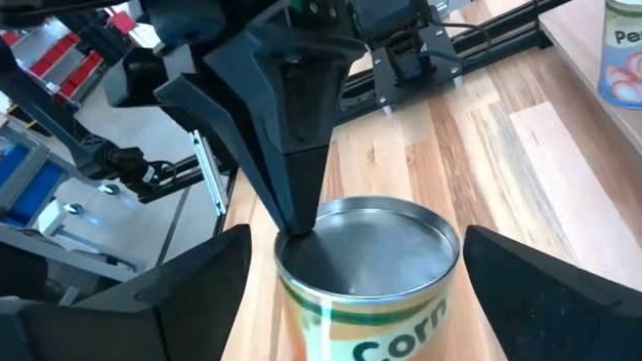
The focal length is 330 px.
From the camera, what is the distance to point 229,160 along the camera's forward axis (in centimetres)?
64.0

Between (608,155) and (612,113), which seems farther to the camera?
(608,155)

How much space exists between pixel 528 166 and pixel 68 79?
4.571m

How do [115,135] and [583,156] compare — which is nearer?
[583,156]

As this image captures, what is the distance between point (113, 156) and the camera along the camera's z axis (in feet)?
2.122

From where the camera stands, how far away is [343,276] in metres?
0.119

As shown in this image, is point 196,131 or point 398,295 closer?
point 398,295

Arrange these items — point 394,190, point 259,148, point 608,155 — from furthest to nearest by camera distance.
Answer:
point 394,190 > point 608,155 > point 259,148

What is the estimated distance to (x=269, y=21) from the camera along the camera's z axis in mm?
108

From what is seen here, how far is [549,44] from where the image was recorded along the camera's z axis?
16.69 inches

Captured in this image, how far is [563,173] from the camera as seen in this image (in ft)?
1.060

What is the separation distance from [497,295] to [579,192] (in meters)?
0.294

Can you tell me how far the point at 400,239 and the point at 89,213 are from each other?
3497 mm

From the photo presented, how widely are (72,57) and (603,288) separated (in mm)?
4885

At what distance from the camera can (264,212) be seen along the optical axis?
0.529m

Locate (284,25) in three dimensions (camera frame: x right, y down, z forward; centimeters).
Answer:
(-1.2, -5.0, 10.7)

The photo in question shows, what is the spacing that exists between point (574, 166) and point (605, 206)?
0.164 ft

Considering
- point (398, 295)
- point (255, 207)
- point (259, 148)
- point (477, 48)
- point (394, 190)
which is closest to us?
point (398, 295)

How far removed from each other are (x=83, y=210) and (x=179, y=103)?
11.735 ft

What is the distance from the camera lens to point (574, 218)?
0.295 metres

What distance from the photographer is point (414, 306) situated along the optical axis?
9.5cm

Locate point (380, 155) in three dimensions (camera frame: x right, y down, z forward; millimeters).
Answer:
(84, -35, 471)

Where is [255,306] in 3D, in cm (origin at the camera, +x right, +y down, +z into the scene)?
(-8.4, 16.2, 42.9)
